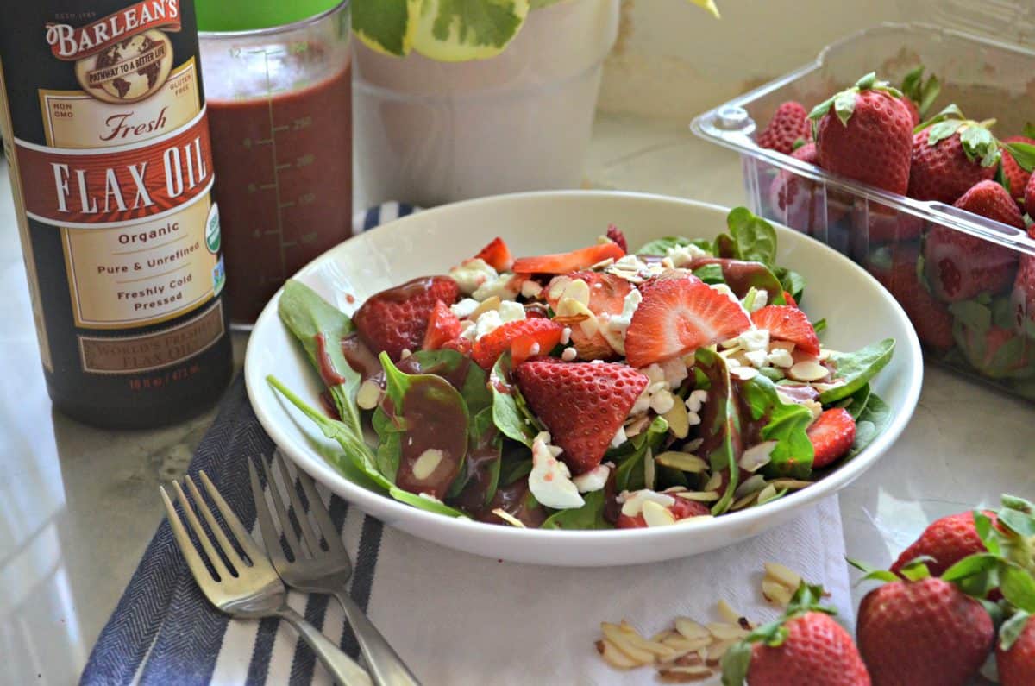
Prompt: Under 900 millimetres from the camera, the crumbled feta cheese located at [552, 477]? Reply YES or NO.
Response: YES.

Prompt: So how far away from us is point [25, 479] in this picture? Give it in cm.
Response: Somewhere near 64.3 centimetres.

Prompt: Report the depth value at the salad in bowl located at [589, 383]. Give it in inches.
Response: The salad in bowl located at [589, 383] sits about 23.0 inches away.

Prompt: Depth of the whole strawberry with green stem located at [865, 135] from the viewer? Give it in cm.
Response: 66.5 centimetres or so.

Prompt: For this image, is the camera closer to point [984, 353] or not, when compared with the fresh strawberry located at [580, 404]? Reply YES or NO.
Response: NO.

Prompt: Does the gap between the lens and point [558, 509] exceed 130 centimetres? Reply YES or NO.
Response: NO.

